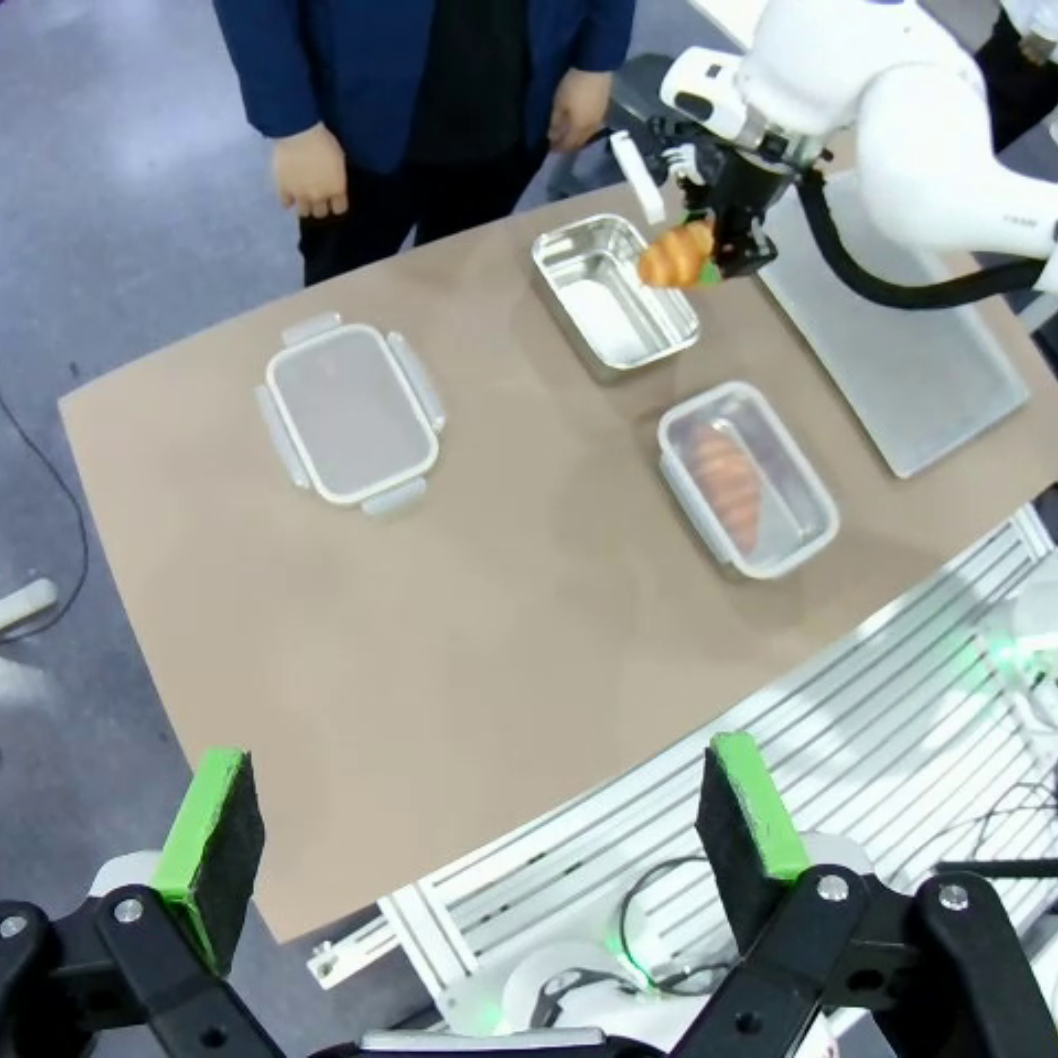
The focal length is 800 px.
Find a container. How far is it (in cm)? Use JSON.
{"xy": [624, 325], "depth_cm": 86.1}
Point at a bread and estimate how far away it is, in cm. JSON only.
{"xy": [728, 479], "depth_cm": 80.2}
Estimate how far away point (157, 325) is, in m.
1.806
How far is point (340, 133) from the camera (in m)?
0.853
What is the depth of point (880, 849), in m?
0.840
